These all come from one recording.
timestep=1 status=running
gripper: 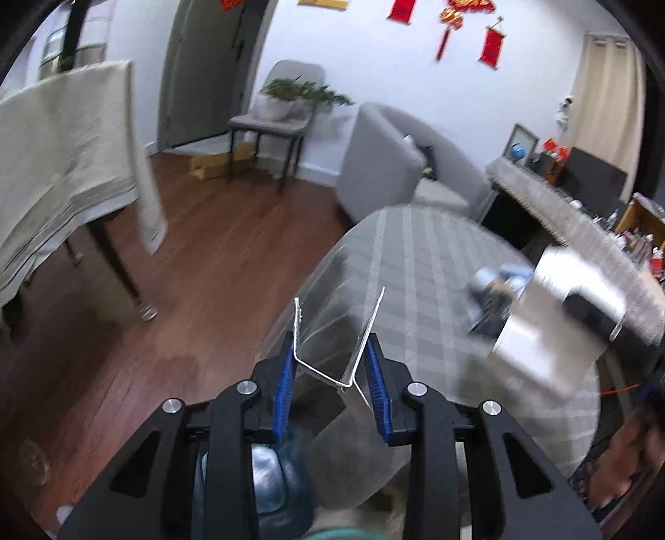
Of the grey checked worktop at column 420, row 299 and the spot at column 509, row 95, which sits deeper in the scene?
spot at column 509, row 95
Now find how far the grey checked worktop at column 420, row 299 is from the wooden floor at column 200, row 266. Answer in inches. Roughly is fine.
35
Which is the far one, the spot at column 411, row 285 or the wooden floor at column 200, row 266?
wooden floor at column 200, row 266
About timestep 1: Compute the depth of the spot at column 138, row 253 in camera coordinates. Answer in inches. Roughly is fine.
33
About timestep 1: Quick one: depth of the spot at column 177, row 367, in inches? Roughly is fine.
23
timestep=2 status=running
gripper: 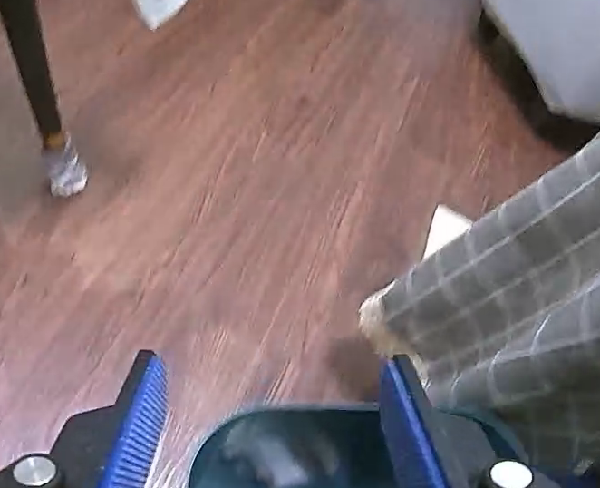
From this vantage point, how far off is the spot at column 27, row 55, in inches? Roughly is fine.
21
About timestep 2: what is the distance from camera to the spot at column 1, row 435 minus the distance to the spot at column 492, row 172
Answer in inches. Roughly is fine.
-20
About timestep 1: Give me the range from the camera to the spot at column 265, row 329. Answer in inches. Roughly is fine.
31
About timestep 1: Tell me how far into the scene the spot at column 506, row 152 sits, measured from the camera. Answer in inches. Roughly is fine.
53
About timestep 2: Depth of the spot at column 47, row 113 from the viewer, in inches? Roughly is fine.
24
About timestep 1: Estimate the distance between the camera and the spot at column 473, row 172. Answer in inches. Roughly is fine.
47
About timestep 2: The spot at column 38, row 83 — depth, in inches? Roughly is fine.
22
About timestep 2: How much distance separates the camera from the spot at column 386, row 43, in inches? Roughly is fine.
47
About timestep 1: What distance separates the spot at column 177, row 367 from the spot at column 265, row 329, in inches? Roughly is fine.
12
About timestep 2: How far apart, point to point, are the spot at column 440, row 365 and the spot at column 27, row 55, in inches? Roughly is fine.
21
